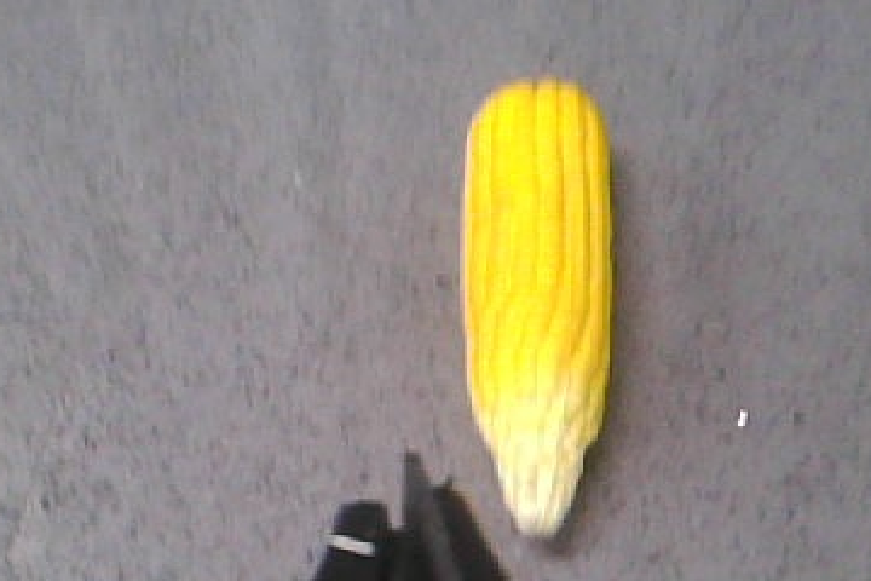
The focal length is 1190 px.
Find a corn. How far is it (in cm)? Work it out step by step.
Position in the image: (535, 158)
Edge pixels: (465, 308), (608, 308)
Span in the image = 608 - 465 = 143 px
True span ≈ 4.4 cm
Depth = focal length · true span / span in the image = 1190 · 4.4 / 143 = 36.6 cm
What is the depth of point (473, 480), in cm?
36.7
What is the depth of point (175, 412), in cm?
38.8
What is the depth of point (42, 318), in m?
0.420
